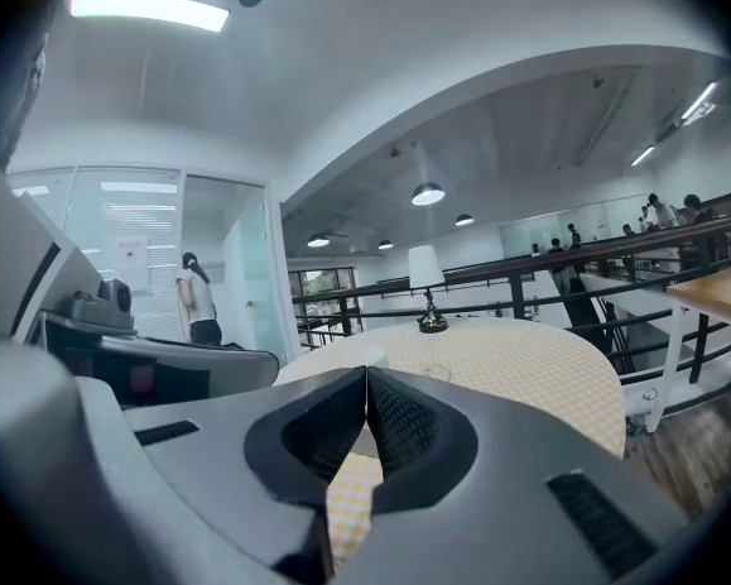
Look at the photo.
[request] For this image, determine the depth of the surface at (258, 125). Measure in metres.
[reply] 1.64 m.
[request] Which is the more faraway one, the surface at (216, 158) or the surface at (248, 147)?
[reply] The surface at (248, 147).
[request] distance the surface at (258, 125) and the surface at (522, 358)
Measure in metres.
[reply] 3.06 m.
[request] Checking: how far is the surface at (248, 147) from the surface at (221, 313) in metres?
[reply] 1.85 m.
